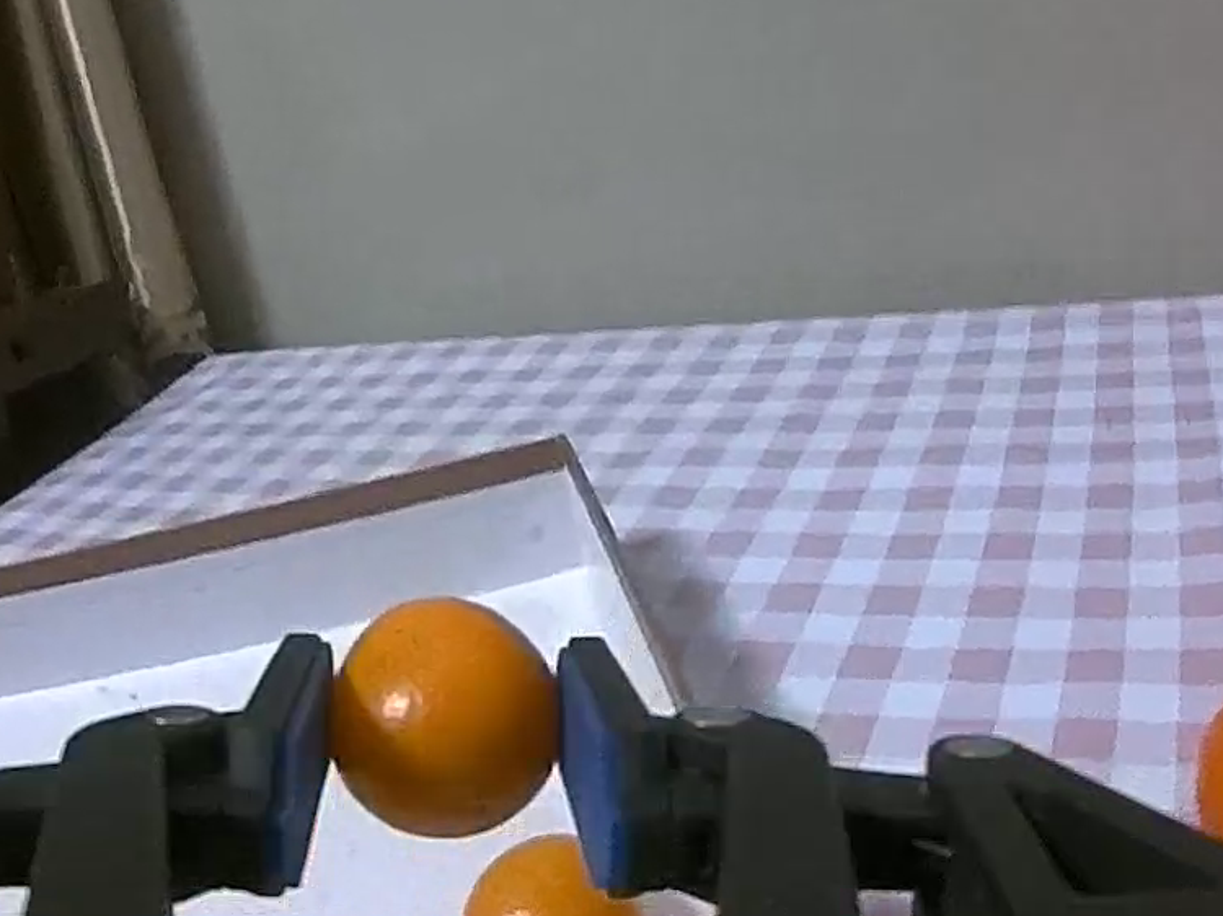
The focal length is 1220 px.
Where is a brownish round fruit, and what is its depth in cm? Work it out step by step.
Pixel: (442, 709)
Edge pixels: (442, 598), (442, 835)
Size in the image = 835 - 598 = 237 px
Physical size ≈ 2.8 cm
Distance = focal length * physical size / size in the image = 1220 * 2.8 / 237 = 14.4 cm
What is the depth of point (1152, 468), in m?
0.339
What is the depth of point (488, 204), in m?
0.662
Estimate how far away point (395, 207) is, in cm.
69.5
